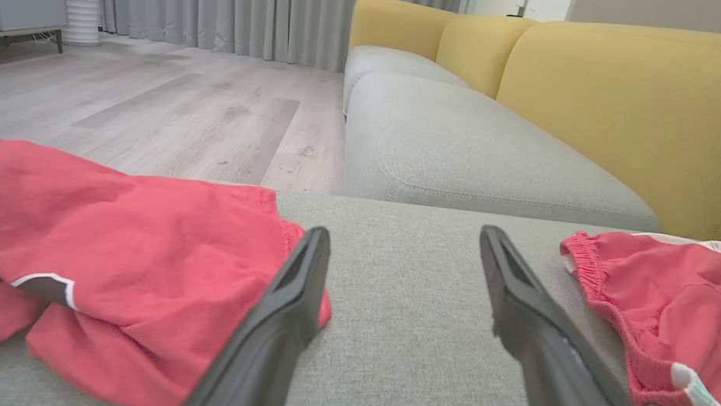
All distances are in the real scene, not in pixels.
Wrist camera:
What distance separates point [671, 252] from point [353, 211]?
0.308 m
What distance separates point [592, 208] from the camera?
0.624 m
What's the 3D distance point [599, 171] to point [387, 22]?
2.218 m
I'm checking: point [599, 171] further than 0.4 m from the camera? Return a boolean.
True
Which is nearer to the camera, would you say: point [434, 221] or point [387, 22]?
Point [434, 221]
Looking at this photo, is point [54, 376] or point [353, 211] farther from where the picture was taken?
Point [353, 211]
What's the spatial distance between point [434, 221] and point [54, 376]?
0.310 m
